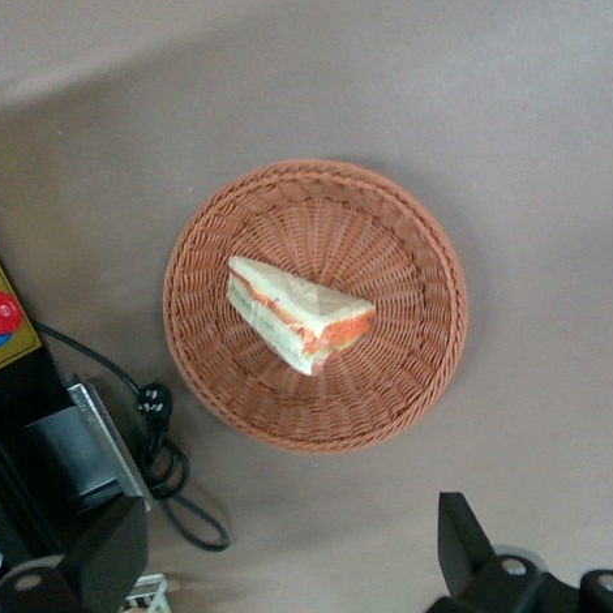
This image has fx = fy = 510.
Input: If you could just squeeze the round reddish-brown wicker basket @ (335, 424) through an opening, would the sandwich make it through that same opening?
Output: yes
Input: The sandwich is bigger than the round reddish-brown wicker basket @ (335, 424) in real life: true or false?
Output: false
